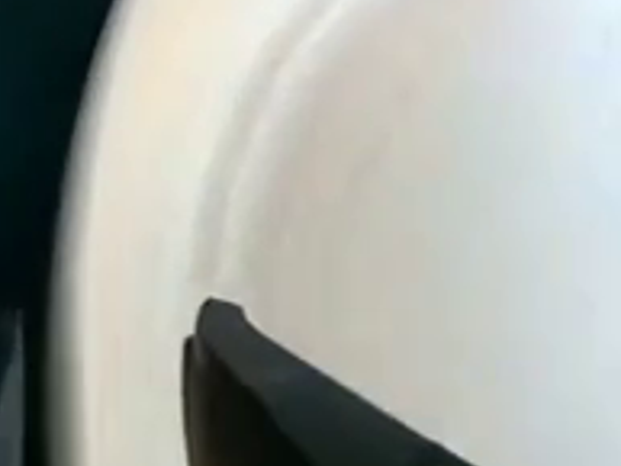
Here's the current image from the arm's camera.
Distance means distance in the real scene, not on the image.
How far is pixel x=378, y=216 away from pixel x=146, y=94? roughly 5.0 centimeters
Who is nearer to the camera, pixel x=297, y=114 or pixel x=262, y=351? pixel x=262, y=351
Which is the more faraway one, pixel x=378, y=216 or pixel x=146, y=94? pixel x=378, y=216
Range to pixel x=210, y=181? roughly 15.1 centimeters
Tell me if pixel x=210, y=27 is nearer to the camera than 30 centimeters. yes
Along the viewing direction, how far away is pixel x=397, y=65? roughly 17.6 centimeters
how far away is pixel x=397, y=65 from pixel x=297, y=114 roughly 2.1 centimeters
